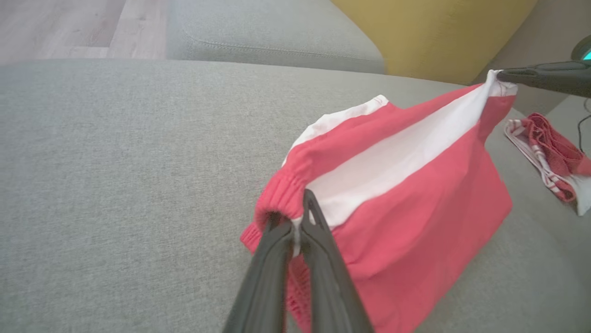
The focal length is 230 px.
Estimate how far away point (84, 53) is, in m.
0.832
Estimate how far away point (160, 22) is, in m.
1.121
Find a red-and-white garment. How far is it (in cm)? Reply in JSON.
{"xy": [393, 163], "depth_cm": 15.0}
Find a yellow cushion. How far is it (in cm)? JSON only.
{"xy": [437, 37], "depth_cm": 56.3}
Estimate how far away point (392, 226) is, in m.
0.127
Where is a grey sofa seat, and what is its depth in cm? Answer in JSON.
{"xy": [284, 33], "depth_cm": 51.5}
